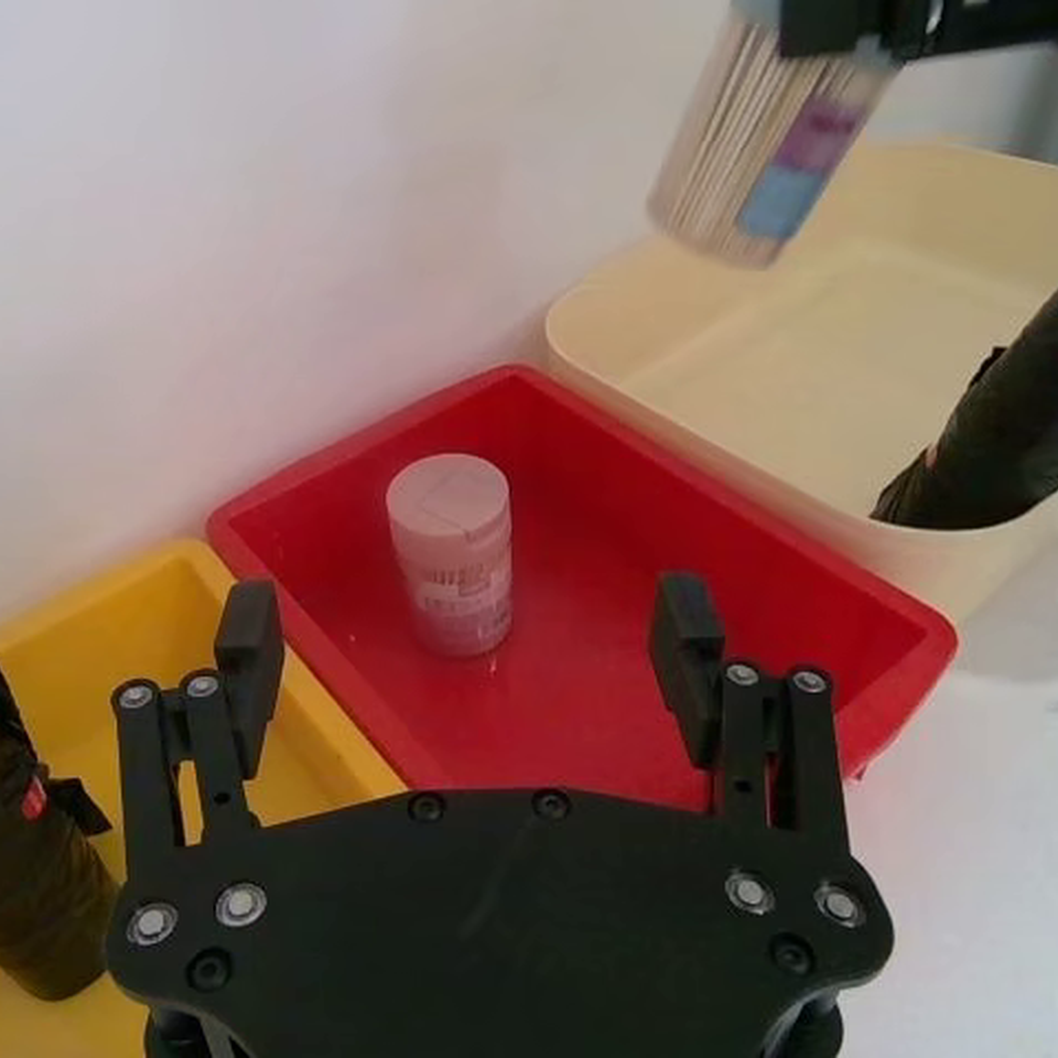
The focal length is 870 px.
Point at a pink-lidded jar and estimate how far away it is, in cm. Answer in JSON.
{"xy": [450, 501], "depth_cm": 34.2}
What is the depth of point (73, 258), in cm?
30.0
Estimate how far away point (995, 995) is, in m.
0.276
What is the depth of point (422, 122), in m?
0.376
